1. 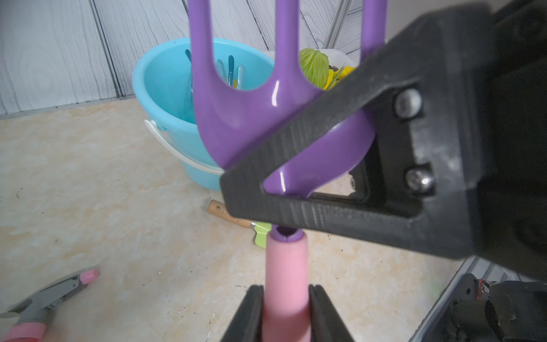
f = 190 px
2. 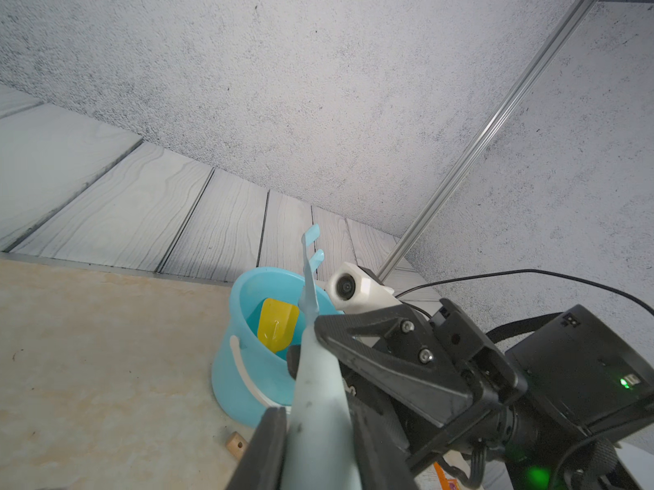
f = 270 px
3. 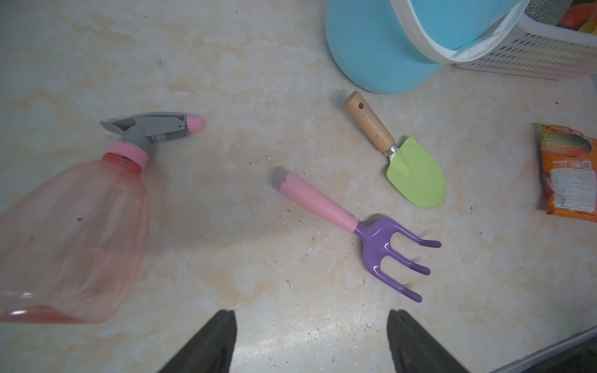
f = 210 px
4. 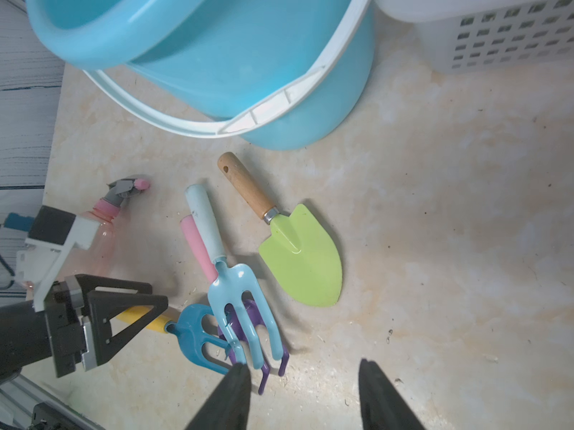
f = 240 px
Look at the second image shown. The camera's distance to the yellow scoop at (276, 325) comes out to 47.7 centimetres.
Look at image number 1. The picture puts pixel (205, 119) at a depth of 7.1 centimetres.
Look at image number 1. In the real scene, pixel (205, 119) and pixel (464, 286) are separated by 54.4 centimetres, point to point.
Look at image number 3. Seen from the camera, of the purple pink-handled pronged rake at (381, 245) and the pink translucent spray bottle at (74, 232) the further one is the purple pink-handled pronged rake.
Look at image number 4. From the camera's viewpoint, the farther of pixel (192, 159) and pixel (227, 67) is pixel (192, 159).
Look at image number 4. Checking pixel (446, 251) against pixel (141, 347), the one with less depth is pixel (446, 251).
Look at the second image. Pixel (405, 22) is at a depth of 59.8 centimetres.
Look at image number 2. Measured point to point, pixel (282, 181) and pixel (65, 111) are 39.5 centimetres apart.
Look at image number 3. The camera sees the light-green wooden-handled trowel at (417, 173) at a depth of 28.5 centimetres.
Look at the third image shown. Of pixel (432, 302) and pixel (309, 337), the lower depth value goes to pixel (309, 337).
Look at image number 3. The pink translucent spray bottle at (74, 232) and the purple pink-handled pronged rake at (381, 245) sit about 27.7 centimetres from each other.
